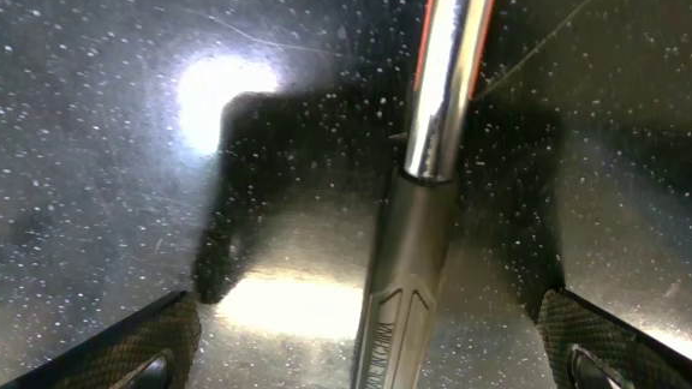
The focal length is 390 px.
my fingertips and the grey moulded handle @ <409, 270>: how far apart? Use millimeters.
15 millimeters

